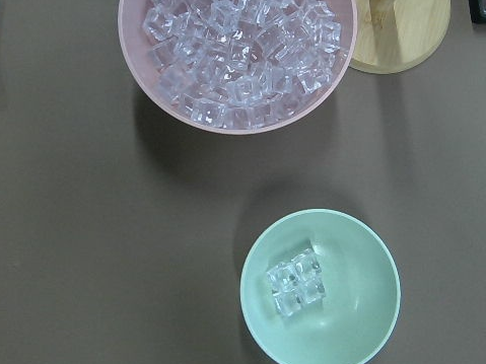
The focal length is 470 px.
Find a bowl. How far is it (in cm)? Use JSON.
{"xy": [342, 330], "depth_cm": 44.2}
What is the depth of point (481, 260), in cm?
46.4
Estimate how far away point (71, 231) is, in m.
0.454
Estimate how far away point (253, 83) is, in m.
0.421
